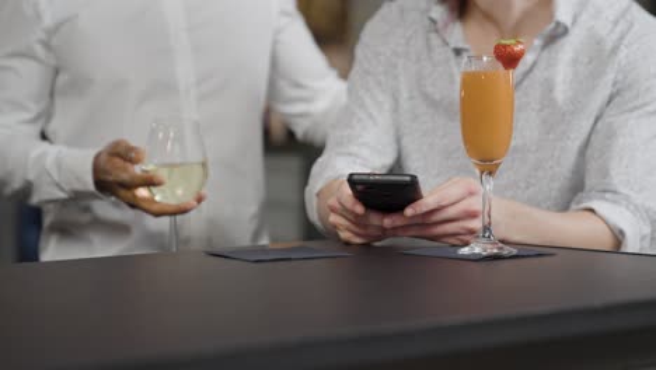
- closer: the white wine in glass near (175, 163) or the wine glass near (487, 136): the wine glass
- the black smartphone near (386, 191) / the white wine in glass near (175, 163) distance: 1ft
- the surface at (555, 9) vs the black smartphone near (386, 191) farther: the surface at (555, 9)
- d_depth(the surface at (630, 135), the coaster near (457, 255)): 1ft
